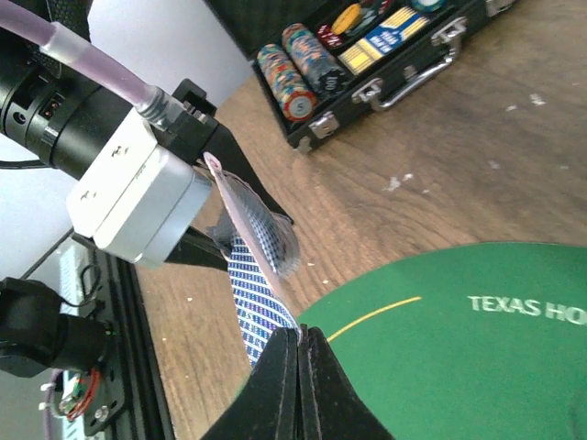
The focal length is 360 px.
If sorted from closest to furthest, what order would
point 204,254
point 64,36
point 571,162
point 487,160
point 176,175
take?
1. point 64,36
2. point 176,175
3. point 204,254
4. point 571,162
5. point 487,160

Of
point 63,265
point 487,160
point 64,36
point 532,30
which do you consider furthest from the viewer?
point 63,265

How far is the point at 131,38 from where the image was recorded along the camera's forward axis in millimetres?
535

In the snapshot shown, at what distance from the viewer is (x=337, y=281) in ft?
1.10

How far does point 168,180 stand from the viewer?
125mm

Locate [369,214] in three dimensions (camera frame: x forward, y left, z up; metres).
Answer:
(0.349, -0.075, 0.006)

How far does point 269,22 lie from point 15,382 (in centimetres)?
66.4

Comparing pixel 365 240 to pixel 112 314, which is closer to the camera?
pixel 365 240

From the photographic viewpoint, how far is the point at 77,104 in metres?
0.17

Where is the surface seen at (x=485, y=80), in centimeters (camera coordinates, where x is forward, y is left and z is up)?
(34.6, -18.9, 13.7)

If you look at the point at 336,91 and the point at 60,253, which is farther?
the point at 60,253

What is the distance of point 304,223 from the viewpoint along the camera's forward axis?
0.39 meters

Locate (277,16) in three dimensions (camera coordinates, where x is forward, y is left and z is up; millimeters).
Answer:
(508, 20, 290)

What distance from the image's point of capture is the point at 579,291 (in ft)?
0.77

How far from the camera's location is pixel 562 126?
28.9 cm

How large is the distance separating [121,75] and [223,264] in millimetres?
119

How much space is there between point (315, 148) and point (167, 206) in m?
0.32

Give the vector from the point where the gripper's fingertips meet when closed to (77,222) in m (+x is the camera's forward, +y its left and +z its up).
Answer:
(0.033, 0.079, 0.034)

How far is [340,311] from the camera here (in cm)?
31.9

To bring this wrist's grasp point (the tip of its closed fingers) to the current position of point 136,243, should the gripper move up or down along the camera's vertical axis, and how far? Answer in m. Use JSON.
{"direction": "up", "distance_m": 0.026}

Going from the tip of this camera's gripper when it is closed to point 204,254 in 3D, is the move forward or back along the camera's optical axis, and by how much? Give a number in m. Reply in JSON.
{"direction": "forward", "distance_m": 0.107}

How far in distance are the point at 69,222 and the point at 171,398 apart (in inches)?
18.36

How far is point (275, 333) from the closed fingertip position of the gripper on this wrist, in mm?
12

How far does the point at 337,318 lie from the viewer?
0.32 m

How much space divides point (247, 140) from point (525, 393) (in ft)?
1.37

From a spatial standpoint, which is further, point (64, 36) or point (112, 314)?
point (112, 314)

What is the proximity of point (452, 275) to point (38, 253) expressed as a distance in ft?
2.47
